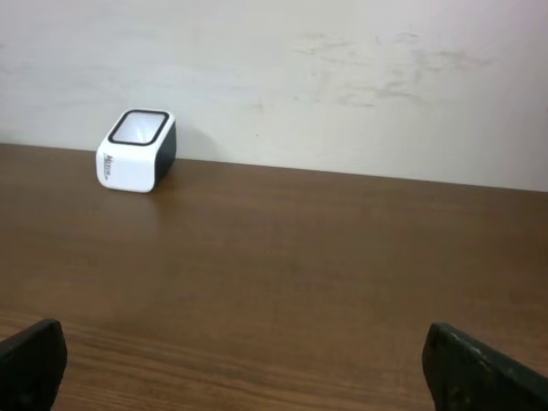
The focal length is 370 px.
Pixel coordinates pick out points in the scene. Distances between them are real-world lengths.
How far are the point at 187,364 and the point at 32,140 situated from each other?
0.60 meters

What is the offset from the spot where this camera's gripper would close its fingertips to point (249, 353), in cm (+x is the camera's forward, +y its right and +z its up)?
(20.5, -1.2, -8.6)

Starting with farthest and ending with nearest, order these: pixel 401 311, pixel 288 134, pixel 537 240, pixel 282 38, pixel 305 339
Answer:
pixel 288 134 > pixel 282 38 > pixel 537 240 > pixel 401 311 > pixel 305 339

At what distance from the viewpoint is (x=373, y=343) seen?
1.052 feet

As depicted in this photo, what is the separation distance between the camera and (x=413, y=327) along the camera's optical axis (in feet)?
1.12

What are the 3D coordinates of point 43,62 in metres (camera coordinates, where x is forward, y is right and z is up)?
(0.592, -0.389, 0.243)

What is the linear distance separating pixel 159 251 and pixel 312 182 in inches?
11.03

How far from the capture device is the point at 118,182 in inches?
20.54

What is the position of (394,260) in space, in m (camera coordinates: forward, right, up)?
(0.426, 0.133, -0.062)

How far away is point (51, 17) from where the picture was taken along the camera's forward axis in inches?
21.94

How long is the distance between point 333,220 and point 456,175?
0.26 m

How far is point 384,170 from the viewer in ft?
2.07

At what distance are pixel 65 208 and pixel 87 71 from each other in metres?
0.26

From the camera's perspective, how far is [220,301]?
34.8 cm

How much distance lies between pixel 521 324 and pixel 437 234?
0.15 m

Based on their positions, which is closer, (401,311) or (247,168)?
(401,311)

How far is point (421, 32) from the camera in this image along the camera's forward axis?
52.8 cm

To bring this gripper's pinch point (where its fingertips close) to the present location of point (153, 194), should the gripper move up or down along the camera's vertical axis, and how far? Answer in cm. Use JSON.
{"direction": "up", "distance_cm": 5.0}

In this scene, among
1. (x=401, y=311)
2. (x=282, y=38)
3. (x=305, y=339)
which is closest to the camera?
(x=305, y=339)

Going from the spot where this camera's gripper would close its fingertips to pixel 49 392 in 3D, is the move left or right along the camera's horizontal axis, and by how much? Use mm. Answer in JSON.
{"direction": "left", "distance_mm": 45}

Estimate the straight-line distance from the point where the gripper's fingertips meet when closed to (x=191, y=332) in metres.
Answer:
0.24

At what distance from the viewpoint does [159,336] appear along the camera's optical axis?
30.5 centimetres

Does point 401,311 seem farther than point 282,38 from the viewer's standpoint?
No

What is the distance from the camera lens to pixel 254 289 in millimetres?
367

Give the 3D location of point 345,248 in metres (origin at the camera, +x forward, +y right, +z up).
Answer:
(0.441, 0.082, -0.050)

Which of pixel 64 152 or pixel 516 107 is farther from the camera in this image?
pixel 64 152

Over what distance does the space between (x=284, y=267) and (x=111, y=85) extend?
1.442 ft
